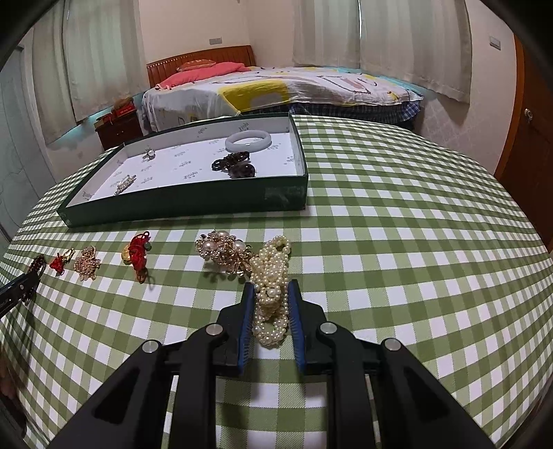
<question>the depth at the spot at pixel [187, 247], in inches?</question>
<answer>6.5</answer>
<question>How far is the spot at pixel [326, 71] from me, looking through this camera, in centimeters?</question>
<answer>115.3</answer>
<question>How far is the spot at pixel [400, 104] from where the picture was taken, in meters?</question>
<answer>0.889</answer>
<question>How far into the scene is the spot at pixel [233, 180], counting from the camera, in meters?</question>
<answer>0.160</answer>
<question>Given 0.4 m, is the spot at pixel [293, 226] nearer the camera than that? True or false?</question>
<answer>True.</answer>
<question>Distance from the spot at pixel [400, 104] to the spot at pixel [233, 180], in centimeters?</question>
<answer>130.9</answer>
